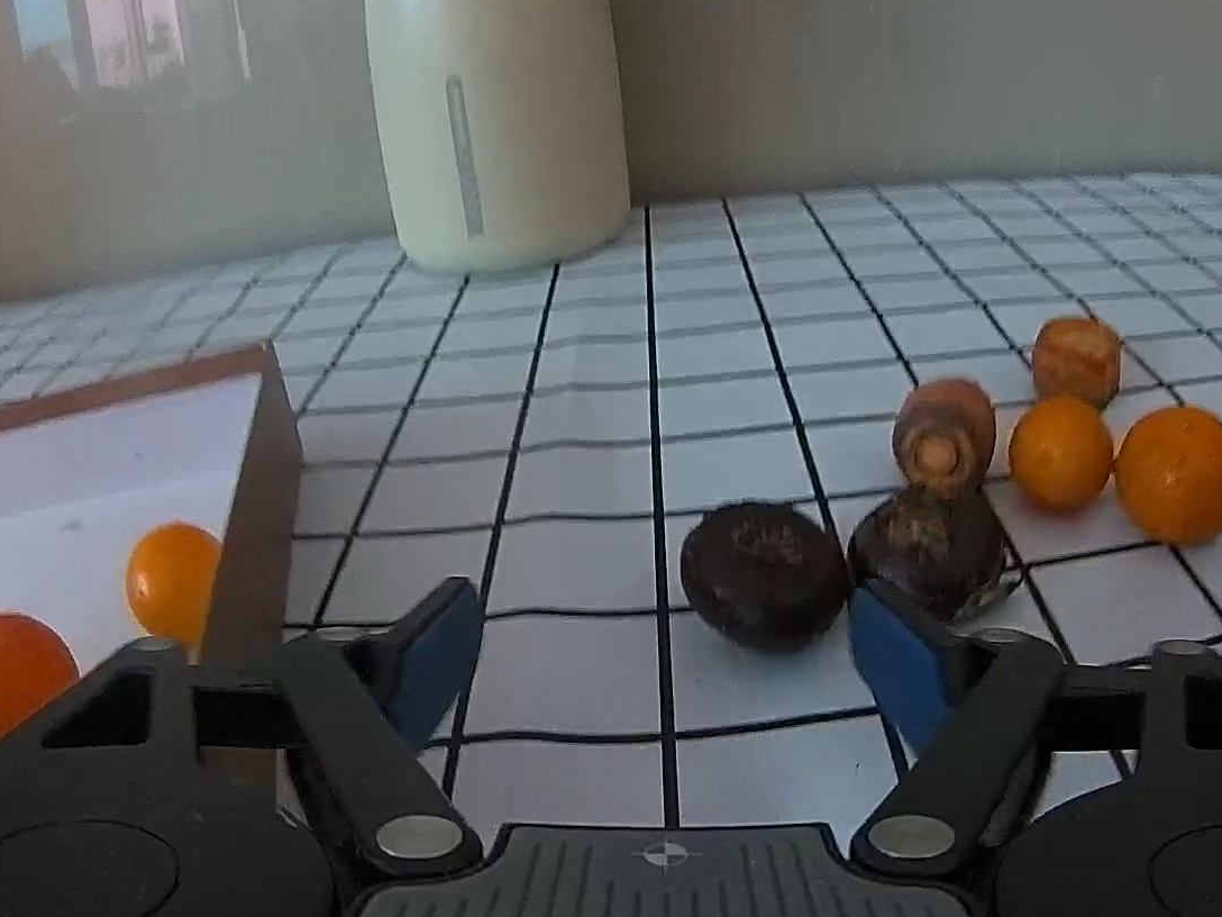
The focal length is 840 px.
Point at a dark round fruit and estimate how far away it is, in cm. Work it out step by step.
Pixel: (764, 575)
Edges: (694, 527), (833, 623)
Apparent span = √((833 - 694)² + (623 - 527)²) = 169 px
True span ≈ 3.9 cm
Depth = focal length · true span / apparent span = 840 · 3.9 / 169 = 19.4 cm
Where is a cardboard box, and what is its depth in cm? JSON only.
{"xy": [264, 506], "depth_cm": 21.1}
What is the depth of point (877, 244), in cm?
41.7
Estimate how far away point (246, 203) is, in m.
0.511
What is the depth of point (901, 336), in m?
0.327
